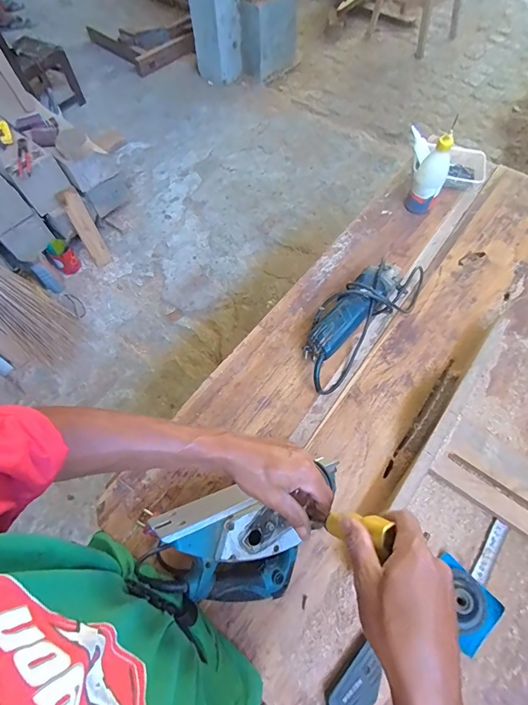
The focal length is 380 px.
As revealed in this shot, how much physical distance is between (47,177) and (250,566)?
1.64 m

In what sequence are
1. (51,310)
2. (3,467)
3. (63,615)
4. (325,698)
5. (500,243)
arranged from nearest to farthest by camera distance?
(63,615) < (3,467) < (325,698) < (500,243) < (51,310)

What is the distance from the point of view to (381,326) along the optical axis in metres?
0.78

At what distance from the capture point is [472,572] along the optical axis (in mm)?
572

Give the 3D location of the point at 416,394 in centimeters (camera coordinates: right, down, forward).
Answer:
(28.6, 8.0, 70.6)

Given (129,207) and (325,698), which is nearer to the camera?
(325,698)

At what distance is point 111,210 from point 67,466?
1.67m

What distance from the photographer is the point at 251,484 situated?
412 mm

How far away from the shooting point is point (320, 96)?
7.512ft

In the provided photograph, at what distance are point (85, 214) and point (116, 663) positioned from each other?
1737 mm

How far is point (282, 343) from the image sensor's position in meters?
0.76

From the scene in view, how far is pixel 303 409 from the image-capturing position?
2.303 feet

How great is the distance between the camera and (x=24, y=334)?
1.51m

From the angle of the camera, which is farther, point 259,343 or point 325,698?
point 259,343

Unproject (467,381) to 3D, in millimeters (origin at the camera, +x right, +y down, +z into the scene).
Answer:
(356, 51, 657)

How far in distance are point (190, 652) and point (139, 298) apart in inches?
60.11

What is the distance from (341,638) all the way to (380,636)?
1.131 ft

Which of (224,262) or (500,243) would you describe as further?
(224,262)

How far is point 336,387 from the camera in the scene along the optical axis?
72.0 centimetres

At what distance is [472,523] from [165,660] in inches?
19.64

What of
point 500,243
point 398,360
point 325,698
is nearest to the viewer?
point 325,698

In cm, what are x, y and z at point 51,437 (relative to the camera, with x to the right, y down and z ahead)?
(-20.0, 8.0, 35.2)

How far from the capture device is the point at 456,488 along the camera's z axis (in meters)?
0.62
